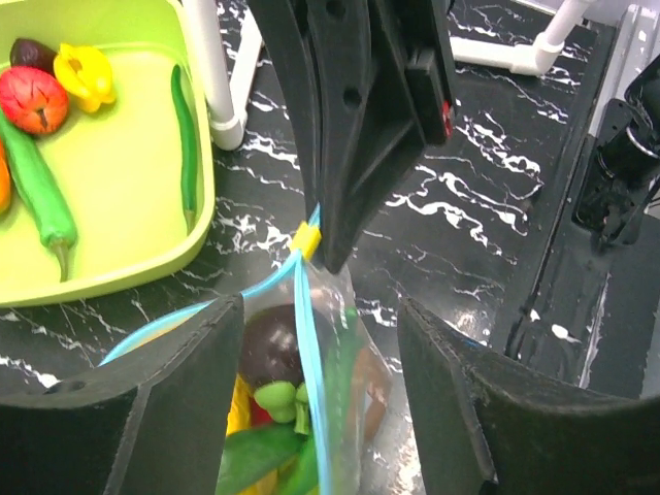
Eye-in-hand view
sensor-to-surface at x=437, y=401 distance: 9.7 cm
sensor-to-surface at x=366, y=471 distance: 38.3 cm
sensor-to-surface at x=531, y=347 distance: 44.1 cm
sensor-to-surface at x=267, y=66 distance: 56.7 cm
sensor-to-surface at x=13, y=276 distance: 43.2 cm
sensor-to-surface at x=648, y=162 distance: 46.4 cm
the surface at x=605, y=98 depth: 58.1 cm
